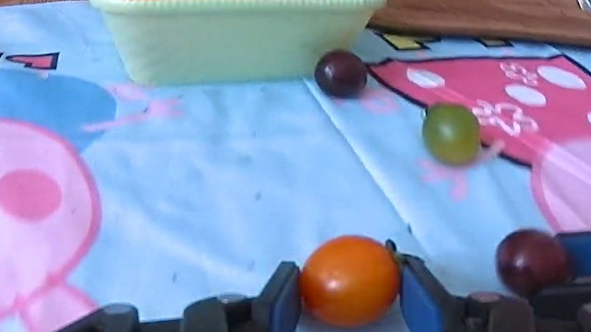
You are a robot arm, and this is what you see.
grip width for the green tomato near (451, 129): 2.7 cm
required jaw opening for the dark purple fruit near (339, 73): 2.9 cm
